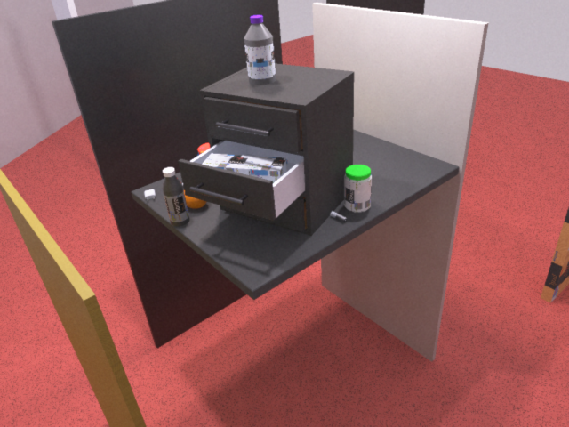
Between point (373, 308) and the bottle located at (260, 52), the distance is 5 feet.
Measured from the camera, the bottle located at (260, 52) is 4 feet away.
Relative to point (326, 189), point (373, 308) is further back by 3 feet.
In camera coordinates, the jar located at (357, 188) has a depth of 4 feet.
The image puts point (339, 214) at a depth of 4 feet.
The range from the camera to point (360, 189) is 4 feet.
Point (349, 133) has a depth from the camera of 4 feet.
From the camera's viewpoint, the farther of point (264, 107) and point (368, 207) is point (368, 207).
